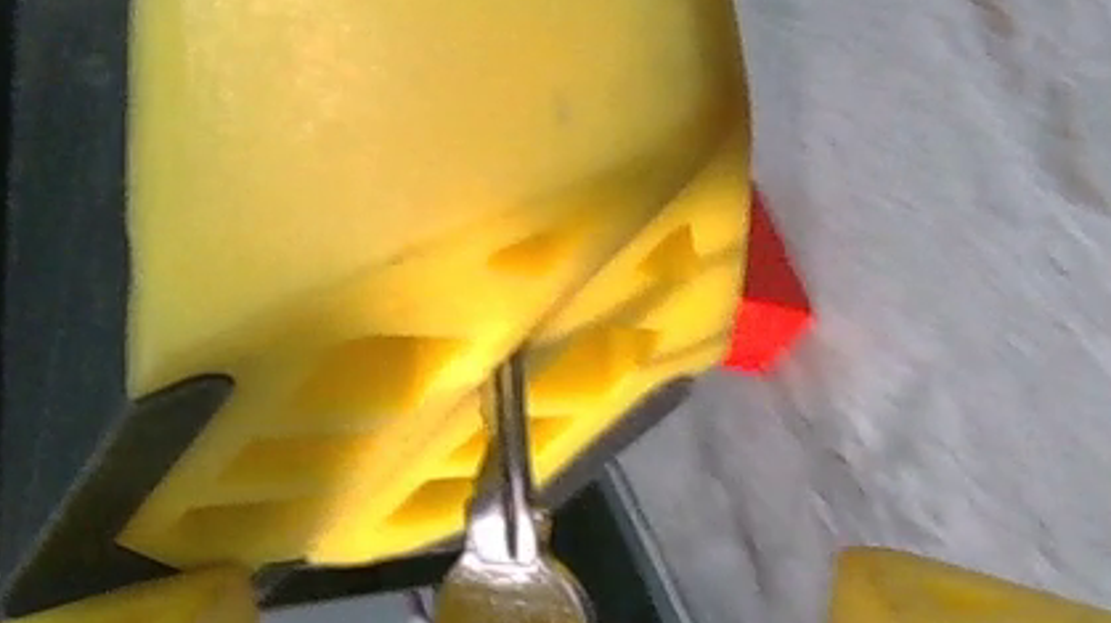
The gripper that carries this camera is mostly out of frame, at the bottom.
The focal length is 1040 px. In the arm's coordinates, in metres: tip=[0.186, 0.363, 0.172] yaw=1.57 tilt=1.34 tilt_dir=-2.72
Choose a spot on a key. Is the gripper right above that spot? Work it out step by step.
Key: pixel (521, 616)
Where the gripper would land: (545, 605)
Gap right in the picture: about 0.017 m, after correcting for the viewing angle (in raw pixels, the point is left of the landing spot)
Gap up in the picture: about -0.006 m
Picture right, in the arm's axes = (cos(yaw), sin(yaw)) = (cos(1.57), sin(1.57)) = (0.001, 1.000)
Picture up, in the arm's axes = (-sin(yaw), cos(yaw)) = (-1.000, 0.001)
Move = gap right * picture right + gap up * picture up = 0.017 * (0.001, 1.000) + (-0.006) * (-1.000, 0.001) = (0.006, 0.017) m
Target = tip + move = (0.186, 0.363) + (0.006, 0.017) = (0.192, 0.380) m
Length of the move = sqrt(0.006^2 + 0.017^2) = 0.018 m
Lined up (within 0.02 m)? 0.018 < 0.02, so yes
